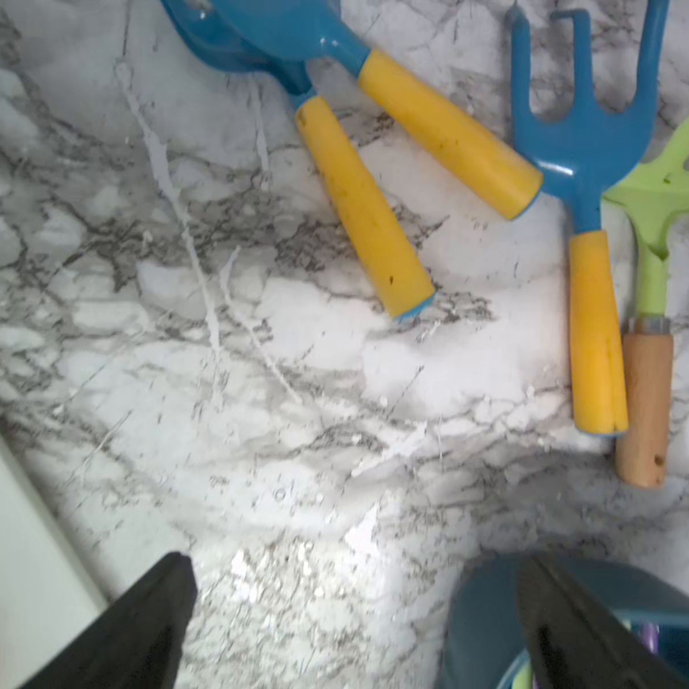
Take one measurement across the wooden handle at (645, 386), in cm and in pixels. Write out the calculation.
Real span ≈ 7.8 cm
Opposite edges: (638, 486), (649, 332)
Span in pixels = sqrt((649 - 638)^2 + (486 - 332)^2) = 154 px
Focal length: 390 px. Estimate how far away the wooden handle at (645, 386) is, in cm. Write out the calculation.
Distance from the camera = focal length * real span / span in pixels = 390 * 7.8 / 154 = 19.8 cm
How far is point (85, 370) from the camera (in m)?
0.179
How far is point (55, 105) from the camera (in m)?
0.168
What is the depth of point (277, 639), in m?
0.203
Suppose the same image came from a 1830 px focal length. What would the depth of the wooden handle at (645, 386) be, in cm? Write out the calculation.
Distance from the camera = focal length * real span / span in pixels = 1830 * 7.8 / 154 = 92.7 cm
